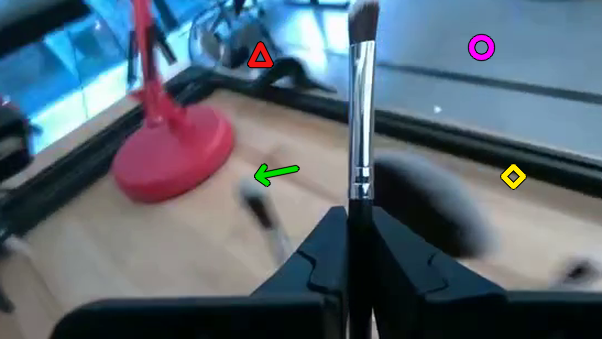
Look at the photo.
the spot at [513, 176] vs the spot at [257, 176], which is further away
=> The spot at [257, 176].
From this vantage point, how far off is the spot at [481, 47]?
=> ~6.0 feet.
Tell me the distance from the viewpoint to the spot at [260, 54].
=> ~6.5 feet.
